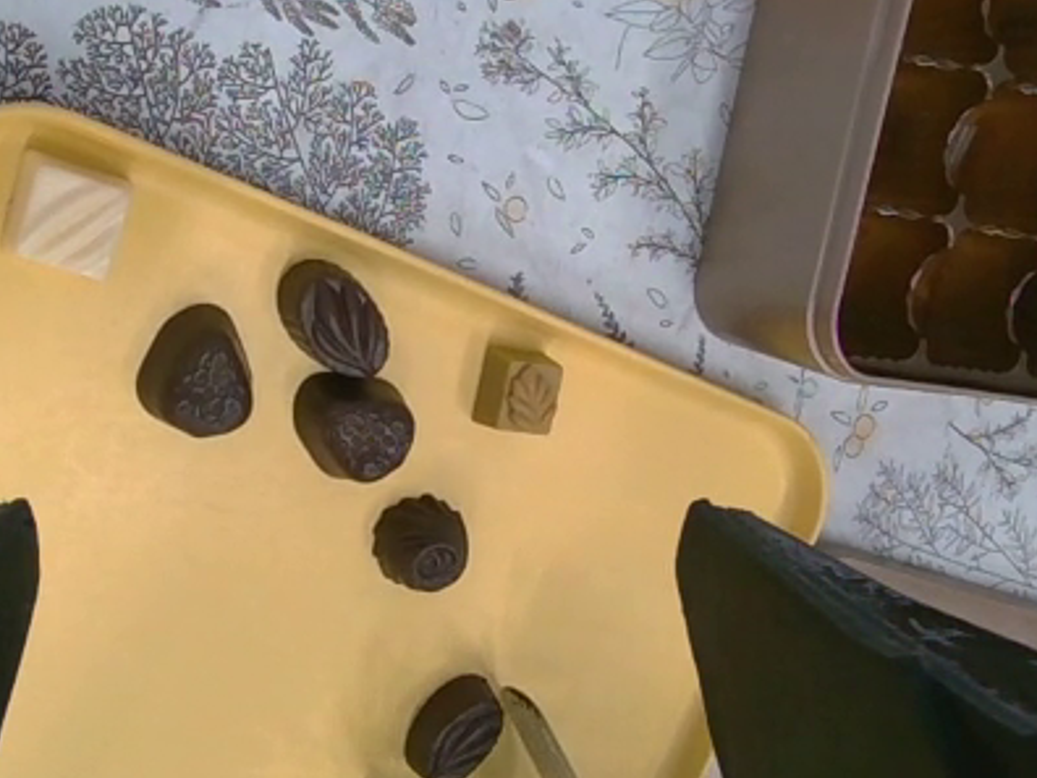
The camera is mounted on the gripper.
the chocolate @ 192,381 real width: 29 millimeters
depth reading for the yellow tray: 331 millimeters
